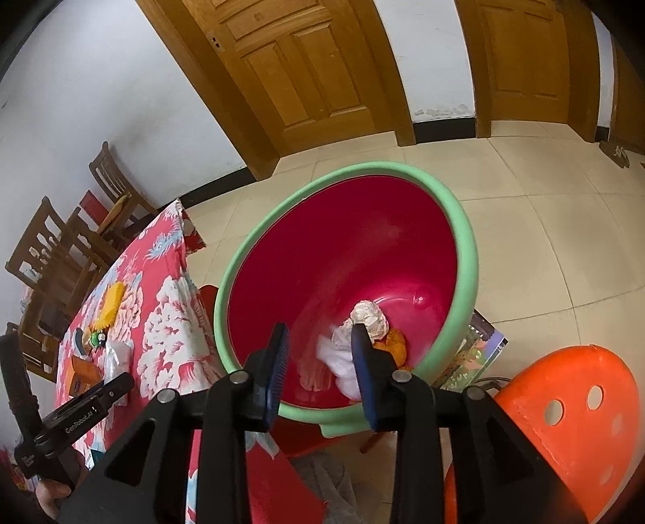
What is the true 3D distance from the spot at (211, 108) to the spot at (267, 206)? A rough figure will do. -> The actual distance between the spot at (211, 108) and the spot at (267, 206) is close to 668 mm.
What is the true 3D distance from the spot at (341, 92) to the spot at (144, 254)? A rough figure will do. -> The actual distance between the spot at (341, 92) and the spot at (144, 254) is close to 1300 mm.
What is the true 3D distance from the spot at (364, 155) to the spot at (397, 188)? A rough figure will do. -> The actual distance between the spot at (364, 155) and the spot at (397, 188) is close to 1134 mm.
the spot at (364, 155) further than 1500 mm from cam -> no
